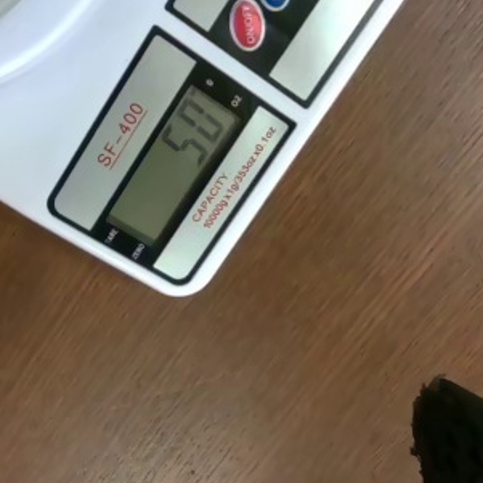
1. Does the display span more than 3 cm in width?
no
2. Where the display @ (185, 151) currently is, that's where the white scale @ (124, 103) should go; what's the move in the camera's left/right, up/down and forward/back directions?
right by 2 cm / down by 1 cm / forward by 1 cm
